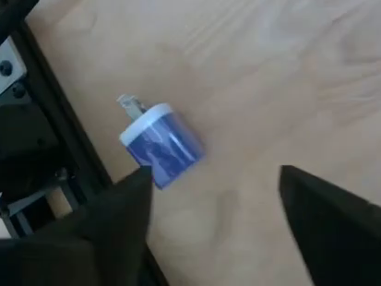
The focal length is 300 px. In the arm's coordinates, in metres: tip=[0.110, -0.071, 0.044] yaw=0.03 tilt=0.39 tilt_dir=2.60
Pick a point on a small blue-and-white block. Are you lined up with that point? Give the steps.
Small blue-and-white block: at (159, 146)
Going straight down, the gripper lands at: (240, 143)
Error right in the image: about -0.041 m
Error up in the image: about -0.001 m
Image right, in the arm's axes = (cos(yaw), sin(yaw)) = (cos(0.03), sin(0.03)) = (1.000, 0.030)
Image up, in the arm's axes = (-sin(yaw), cos(yaw)) = (-0.030, 1.000)
Move = error right * image right + error up * image up = -0.041 * (1.000, 0.030) + (-0.001) * (-0.030, 1.000) = (-0.041, -0.002) m
Goal = tip + move = (0.110, -0.071) + (-0.041, -0.002) = (0.069, -0.073) m
Length of the move = sqrt((-0.041)^2 + (-0.002)^2) = 0.041 m
Lined up (within 0.02 m)? 0.041 >= 0.02, so no
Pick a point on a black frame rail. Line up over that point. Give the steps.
Black frame rail: at (64, 138)
Going straight down, the gripper lands at: (240, 143)
Error right in the image: about -0.081 m
Error up in the image: about 0.005 m
Image right, in the arm's axes = (cos(yaw), sin(yaw)) = (cos(0.03), sin(0.03)) = (1.000, 0.030)
Image up, in the arm's axes = (-sin(yaw), cos(yaw)) = (-0.030, 1.000)
Move = error right * image right + error up * image up = -0.081 * (1.000, 0.030) + 0.005 * (-0.030, 1.000) = (-0.081, 0.003) m
Goal = tip + move = (0.110, -0.071) + (-0.081, 0.003) = (0.029, -0.068) m
Length of the move = sqrt((-0.081)^2 + 0.003^2) = 0.081 m
Already lined up (within 0.02 m)? 0.081 >= 0.02, so no
